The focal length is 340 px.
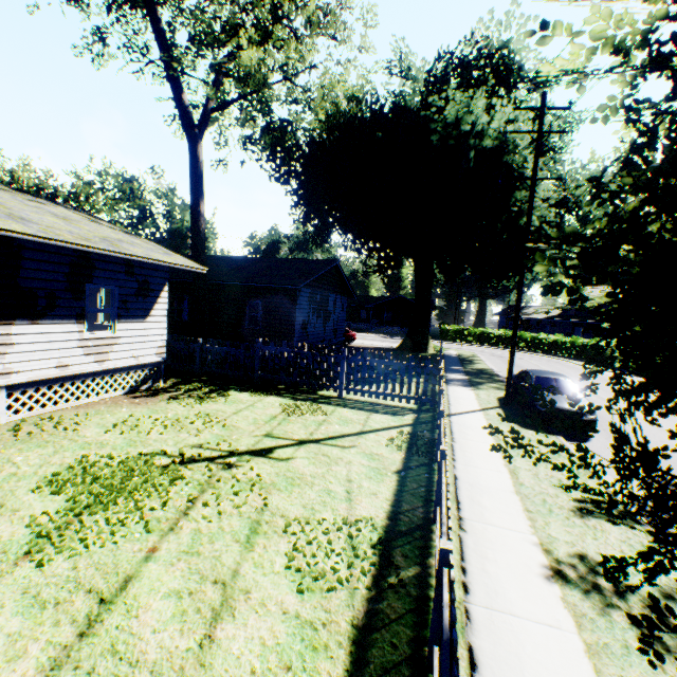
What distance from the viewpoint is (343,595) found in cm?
412

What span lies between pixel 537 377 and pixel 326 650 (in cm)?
1206

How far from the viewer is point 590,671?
334 centimetres

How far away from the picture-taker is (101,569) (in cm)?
421

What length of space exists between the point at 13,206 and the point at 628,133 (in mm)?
13083

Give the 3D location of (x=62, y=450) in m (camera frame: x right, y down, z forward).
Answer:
(-5.88, 2.38, 7.23)

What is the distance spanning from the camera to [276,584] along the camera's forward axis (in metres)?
4.20

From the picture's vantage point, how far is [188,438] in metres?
8.33

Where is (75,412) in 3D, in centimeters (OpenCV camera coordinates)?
(-738, 206, 951)

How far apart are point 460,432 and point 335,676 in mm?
7788

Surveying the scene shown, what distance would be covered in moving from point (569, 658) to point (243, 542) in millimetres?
4003

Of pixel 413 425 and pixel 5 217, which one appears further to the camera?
pixel 413 425

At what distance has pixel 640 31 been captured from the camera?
2682 mm

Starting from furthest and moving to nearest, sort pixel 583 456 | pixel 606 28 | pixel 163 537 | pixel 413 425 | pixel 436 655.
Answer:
pixel 413 425, pixel 163 537, pixel 436 655, pixel 606 28, pixel 583 456

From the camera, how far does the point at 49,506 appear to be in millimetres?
5348

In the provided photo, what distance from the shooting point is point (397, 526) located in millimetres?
5531

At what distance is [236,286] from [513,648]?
62.0 ft

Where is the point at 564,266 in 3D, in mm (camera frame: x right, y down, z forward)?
(1970, -632, 2953)

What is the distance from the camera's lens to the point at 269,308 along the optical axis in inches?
750

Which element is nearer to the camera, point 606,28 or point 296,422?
point 606,28

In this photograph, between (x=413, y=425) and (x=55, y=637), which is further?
(x=413, y=425)

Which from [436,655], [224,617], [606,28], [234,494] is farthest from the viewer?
[234,494]

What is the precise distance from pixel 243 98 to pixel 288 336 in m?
12.3
